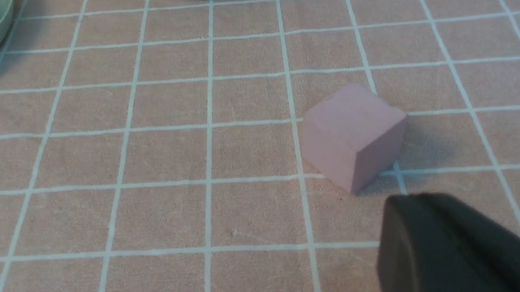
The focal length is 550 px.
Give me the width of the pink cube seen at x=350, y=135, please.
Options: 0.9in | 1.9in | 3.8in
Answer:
1.9in
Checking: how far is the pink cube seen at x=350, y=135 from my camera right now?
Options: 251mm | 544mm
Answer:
251mm
